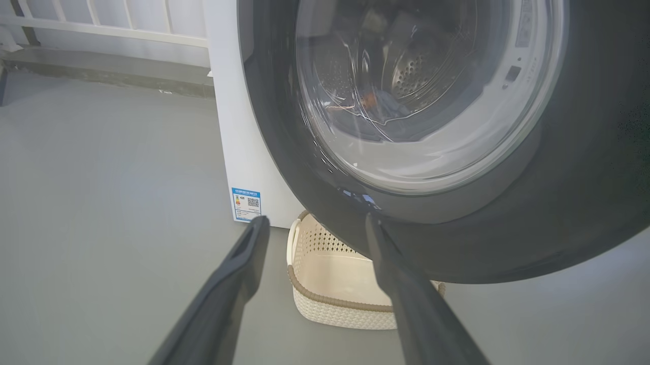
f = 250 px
Can you tell how far the surface at column 497, row 24 is from the camera? In cm, please. Round it. Just the number.
Answer:
34
So how far away from us is the surface at column 159, row 294 in this picture? In cm, please. Round it. Just the number.
Answer:
47
Can you tell how far the surface at column 186, row 290 is from the camera? In cm, please. Round it. Just the number.
Answer:
49
